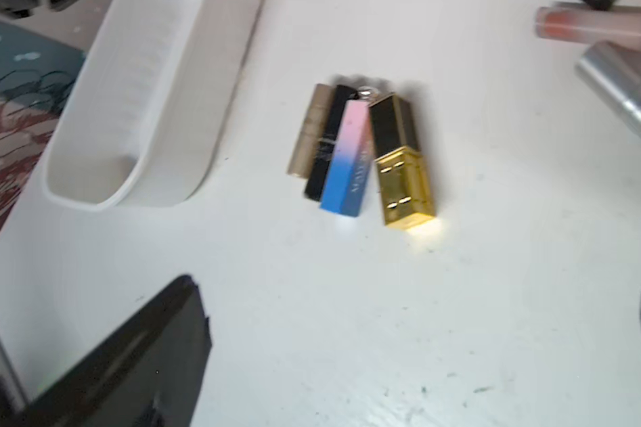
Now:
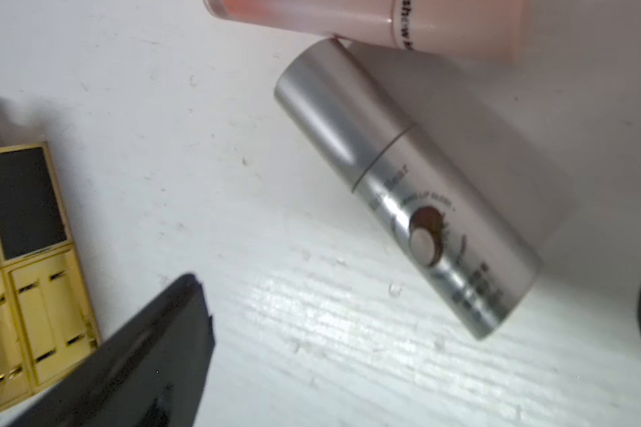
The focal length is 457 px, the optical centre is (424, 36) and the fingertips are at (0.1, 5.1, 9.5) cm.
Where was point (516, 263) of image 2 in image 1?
out of view
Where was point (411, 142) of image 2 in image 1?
out of view
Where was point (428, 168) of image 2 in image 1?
out of view
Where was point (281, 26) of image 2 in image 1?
[575, 39]
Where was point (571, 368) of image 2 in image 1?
out of view
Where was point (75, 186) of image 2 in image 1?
[427, 125]
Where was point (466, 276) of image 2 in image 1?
out of view
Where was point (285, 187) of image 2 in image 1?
[562, 126]
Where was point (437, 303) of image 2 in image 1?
out of view
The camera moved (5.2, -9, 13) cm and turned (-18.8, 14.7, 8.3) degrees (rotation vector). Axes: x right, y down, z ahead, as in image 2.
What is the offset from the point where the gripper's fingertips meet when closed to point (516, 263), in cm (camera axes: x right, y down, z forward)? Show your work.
Same point in image 1: out of view, so can't triangulate
Estimated depth: about 10.2 cm
Right of the camera: about 2.1 cm
Down from the camera: about 4.7 cm
From the fingertips = (right, down, depth) - fingertips = (2.1, 4.7, 10.2) - (0.1, 5.1, 9.5) = (2.0, -0.4, 0.7) cm
Between the fingers? maybe
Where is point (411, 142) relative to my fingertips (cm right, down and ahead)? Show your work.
Same point in image 1: out of view, so can't triangulate
Estimated depth: about 11.2 cm
Right of the camera: about -0.3 cm
Down from the camera: about 2.4 cm
From the fingertips = (right, down, depth) - fingertips = (-0.3, 2.4, 11.2) - (0.1, 5.1, 9.5) = (-0.4, -2.7, 1.7) cm
Between the fingers? no
